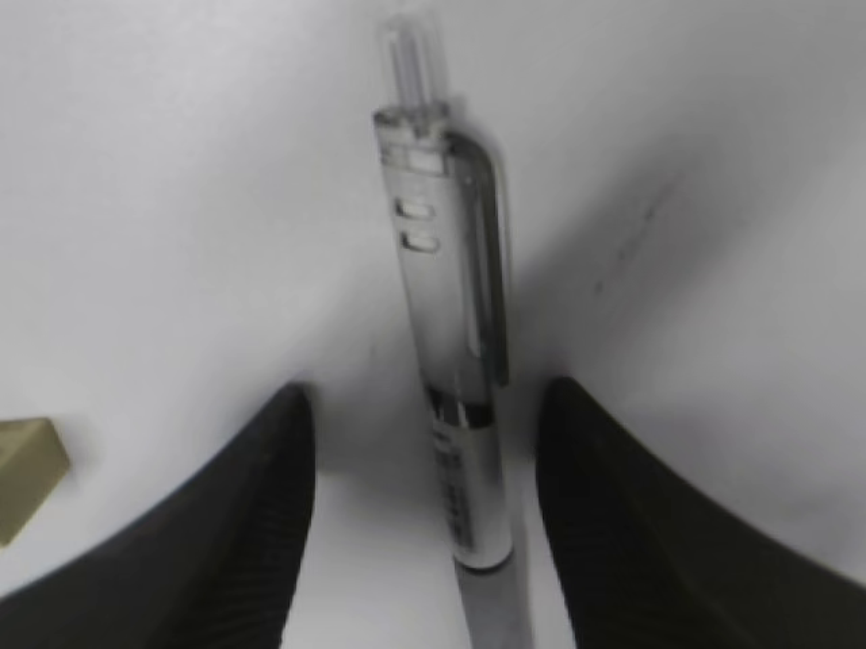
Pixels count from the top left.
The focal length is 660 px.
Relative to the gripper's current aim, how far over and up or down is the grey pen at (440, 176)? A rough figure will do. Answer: Right by 0 cm / up by 5 cm
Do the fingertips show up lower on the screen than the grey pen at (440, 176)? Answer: Yes
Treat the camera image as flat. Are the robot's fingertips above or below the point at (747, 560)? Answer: Above
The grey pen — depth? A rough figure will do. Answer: 10 cm
